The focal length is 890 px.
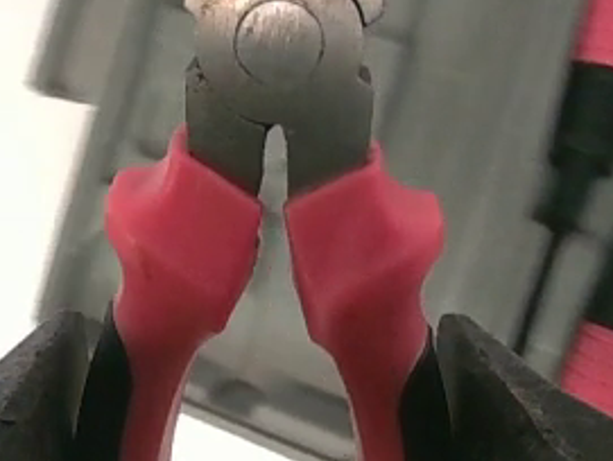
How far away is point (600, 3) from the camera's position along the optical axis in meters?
0.241

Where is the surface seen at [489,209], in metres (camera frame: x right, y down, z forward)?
(0.051, -0.006, 0.248)

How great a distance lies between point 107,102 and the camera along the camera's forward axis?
0.933ft

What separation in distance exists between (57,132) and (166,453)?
212mm

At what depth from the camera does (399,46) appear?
26.5 cm

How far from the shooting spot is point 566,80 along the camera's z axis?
24.5cm

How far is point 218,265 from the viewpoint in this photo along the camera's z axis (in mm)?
111

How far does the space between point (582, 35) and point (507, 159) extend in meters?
0.040

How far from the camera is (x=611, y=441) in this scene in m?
0.093

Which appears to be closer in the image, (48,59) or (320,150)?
(320,150)

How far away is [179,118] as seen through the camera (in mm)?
290

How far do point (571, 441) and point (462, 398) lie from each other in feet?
0.099

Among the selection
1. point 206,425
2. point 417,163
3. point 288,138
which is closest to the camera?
point 288,138

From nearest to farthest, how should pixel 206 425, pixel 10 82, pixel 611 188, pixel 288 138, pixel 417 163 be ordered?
1. pixel 288 138
2. pixel 611 188
3. pixel 417 163
4. pixel 206 425
5. pixel 10 82

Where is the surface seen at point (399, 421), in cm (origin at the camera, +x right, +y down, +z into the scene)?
(1.2, 2.5, 11.7)

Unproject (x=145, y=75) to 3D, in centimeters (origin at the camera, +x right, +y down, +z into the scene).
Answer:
(-5.3, -5.1, 28.9)

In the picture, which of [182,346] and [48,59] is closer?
[182,346]

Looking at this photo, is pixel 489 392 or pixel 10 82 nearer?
pixel 489 392

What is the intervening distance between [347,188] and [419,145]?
161 millimetres

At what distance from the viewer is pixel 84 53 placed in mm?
274

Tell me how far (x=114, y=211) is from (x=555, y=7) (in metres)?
0.171

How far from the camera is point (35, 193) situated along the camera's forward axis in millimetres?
313

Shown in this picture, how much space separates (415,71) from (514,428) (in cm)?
18.2
